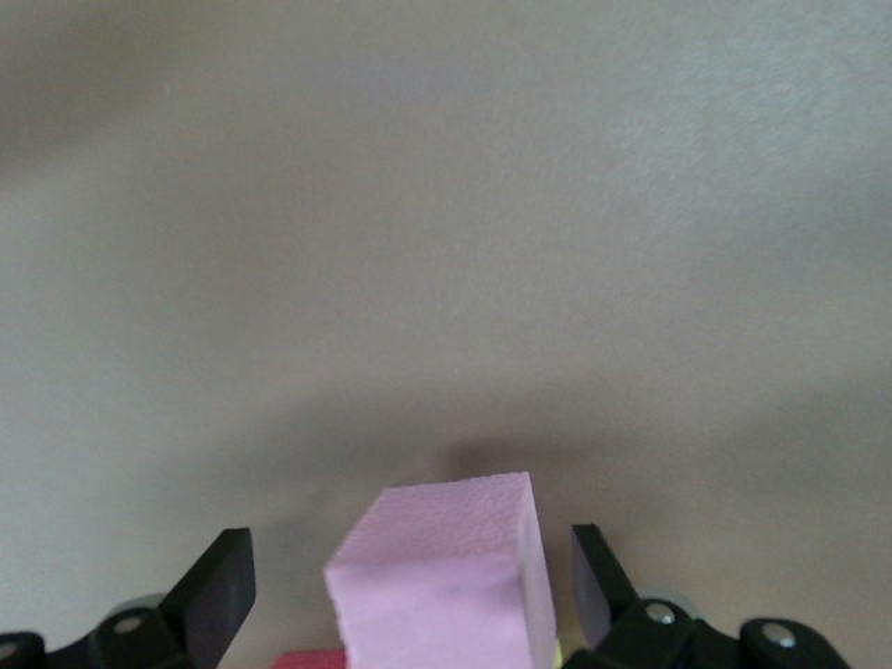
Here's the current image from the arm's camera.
Distance, please: fingertips to the pink block at (438, 579). Report lengths in mm.
18mm

